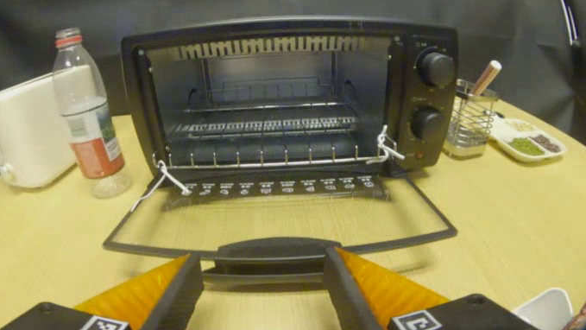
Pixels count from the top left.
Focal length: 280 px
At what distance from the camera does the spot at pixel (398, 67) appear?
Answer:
252 mm
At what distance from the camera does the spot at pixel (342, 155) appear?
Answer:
319 mm
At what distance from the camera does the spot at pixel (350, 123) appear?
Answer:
368 mm
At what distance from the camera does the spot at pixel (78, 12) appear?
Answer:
413 mm
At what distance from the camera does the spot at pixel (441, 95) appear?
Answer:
262 mm
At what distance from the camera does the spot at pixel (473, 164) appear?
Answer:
346 mm
